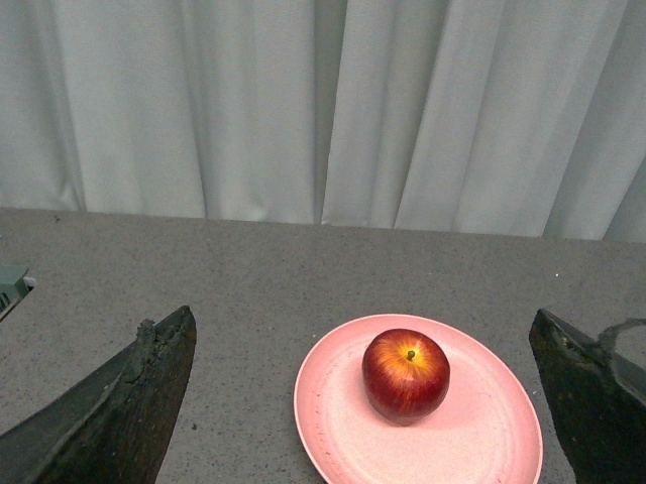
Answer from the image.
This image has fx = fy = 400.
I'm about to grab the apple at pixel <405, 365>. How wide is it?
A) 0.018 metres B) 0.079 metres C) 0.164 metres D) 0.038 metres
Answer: B
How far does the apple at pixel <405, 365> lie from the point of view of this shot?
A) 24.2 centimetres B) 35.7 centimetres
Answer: B
